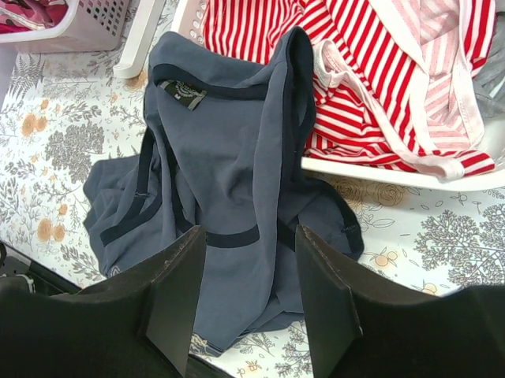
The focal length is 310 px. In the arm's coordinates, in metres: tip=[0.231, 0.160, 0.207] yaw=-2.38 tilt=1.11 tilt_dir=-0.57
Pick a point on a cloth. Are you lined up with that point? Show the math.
Cloth: at (216, 167)
Going straight down, the gripper lands at: (333, 241)
Gap right in the image ≈ -0.099 m
Gap up in the image ≈ 0.073 m
Image right, in the arm's axes = (cos(yaw), sin(yaw)) = (cos(-2.38), sin(-2.38)) = (-0.724, -0.690)
Image up, in the arm's axes = (-sin(yaw), cos(yaw)) = (0.690, -0.724)
Move = gap right * image right + gap up * image up = -0.099 * (-0.724, -0.690) + 0.073 * (0.690, -0.724) = (0.122, 0.015) m
Goal = tip + move = (0.231, 0.160) + (0.122, 0.015) = (0.353, 0.175) m
Distance to move = sqrt(0.122^2 + 0.015^2) = 0.123 m
Lined up (within 0.02 m)? 0.123 >= 0.02, so no
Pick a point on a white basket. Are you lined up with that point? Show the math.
White basket: at (188, 16)
Going straight down, the gripper lands at: (333, 241)
Gap right in the image ≈ -0.130 m
Gap up in the image ≈ 0.249 m
Image right, in the arm's axes = (cos(yaw), sin(yaw)) = (cos(-2.38), sin(-2.38)) = (-0.724, -0.690)
Image up, in the arm's axes = (-sin(yaw), cos(yaw)) = (0.690, -0.724)
Move = gap right * image right + gap up * image up = -0.130 * (-0.724, -0.690) + 0.249 * (0.690, -0.724) = (0.266, -0.091) m
Goal = tip + move = (0.231, 0.160) + (0.266, -0.091) = (0.497, 0.069) m
Distance to move = sqrt(0.266^2 + (-0.091)^2) = 0.281 m
Lined up (within 0.02 m)? 0.281 >= 0.02, so no
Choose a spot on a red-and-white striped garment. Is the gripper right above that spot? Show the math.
Red-and-white striped garment: at (398, 110)
Going straight down, the gripper lands at: (333, 241)
Gap right in the image ≈ 0.072 m
Gap up in the image ≈ 0.103 m
Image right, in the arm's axes = (cos(yaw), sin(yaw)) = (cos(-2.38), sin(-2.38)) = (-0.724, -0.690)
Image up, in the arm's axes = (-sin(yaw), cos(yaw)) = (0.690, -0.724)
Move = gap right * image right + gap up * image up = 0.072 * (-0.724, -0.690) + 0.103 * (0.690, -0.724) = (0.019, -0.124) m
Goal = tip + move = (0.231, 0.160) + (0.019, -0.124) = (0.250, 0.036) m
Distance to move = sqrt(0.019^2 + (-0.124)^2) = 0.125 m
Lined up (within 0.02 m)? 0.125 >= 0.02, so no
